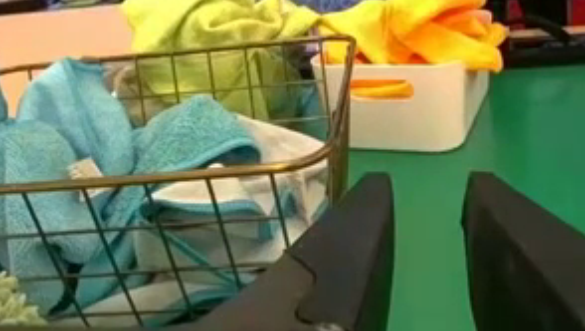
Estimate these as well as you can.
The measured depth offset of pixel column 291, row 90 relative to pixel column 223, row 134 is 208 mm.
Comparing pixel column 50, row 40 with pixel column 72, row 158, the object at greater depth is pixel column 50, row 40.
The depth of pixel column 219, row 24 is 579 mm.
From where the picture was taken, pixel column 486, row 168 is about 509 mm away.
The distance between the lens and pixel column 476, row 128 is 584 mm.
